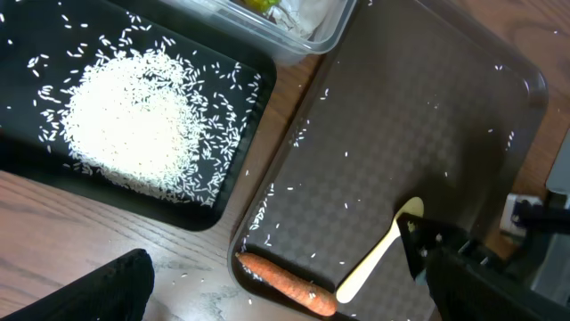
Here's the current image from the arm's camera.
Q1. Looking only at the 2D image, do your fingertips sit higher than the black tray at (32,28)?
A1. No.

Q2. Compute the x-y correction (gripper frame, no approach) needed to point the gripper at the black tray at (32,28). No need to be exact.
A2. Lining up the fingers on the black tray at (32,28) means moving them 0.24 metres left and 0.07 metres up.

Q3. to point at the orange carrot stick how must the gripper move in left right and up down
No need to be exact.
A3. The gripper is lined up with the orange carrot stick once it moves 0.03 metres right and 0.21 metres down.

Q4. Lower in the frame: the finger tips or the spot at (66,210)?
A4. The finger tips are lower in the frame.

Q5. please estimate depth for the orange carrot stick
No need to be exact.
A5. The orange carrot stick appears at a camera distance of 0.32 metres.

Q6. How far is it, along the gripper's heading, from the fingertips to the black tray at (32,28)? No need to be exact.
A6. The along-axis distance from the fingertips to the black tray at (32,28) works out to 0.23 metres.

